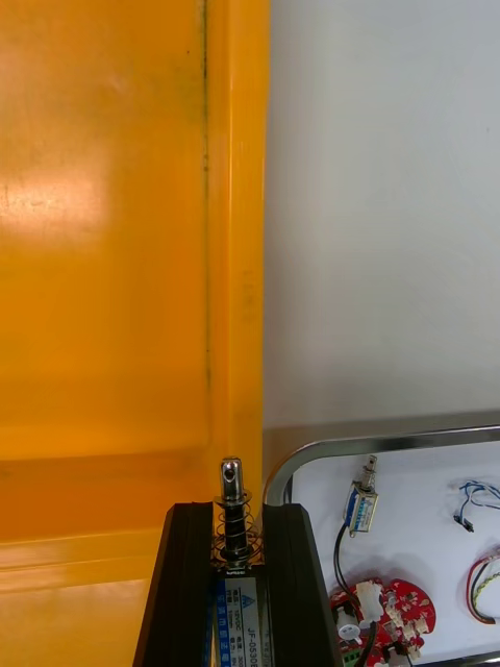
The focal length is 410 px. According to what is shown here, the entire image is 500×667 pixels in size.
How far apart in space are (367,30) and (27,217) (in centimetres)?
21.5

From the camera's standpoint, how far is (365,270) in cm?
25.7

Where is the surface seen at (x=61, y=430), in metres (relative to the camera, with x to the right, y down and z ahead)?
(-0.110, 0.067, 0.252)

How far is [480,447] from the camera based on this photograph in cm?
29.9

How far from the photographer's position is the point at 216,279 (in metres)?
0.221

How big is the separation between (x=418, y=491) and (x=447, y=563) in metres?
0.076

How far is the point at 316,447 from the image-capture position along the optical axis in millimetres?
247

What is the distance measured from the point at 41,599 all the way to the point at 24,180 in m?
0.272

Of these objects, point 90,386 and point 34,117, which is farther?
point 90,386

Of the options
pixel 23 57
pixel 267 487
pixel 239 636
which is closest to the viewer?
pixel 239 636

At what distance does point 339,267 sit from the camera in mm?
255

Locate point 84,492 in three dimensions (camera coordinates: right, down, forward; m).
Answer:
(-0.088, 0.095, 0.229)

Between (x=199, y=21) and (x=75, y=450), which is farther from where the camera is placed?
(x=75, y=450)

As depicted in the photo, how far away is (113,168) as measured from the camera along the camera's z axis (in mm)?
222

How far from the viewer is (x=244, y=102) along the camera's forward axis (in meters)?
0.162

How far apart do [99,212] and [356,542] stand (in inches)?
11.36

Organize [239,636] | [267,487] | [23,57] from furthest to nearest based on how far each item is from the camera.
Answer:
[267,487], [23,57], [239,636]

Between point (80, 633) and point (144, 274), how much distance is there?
259mm

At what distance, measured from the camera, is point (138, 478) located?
0.242 metres

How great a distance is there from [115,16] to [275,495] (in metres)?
0.281

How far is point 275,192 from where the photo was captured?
0.785 feet

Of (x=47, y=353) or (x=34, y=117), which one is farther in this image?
(x=47, y=353)

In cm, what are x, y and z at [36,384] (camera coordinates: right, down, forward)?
(-12.1, 3.6, 24.3)
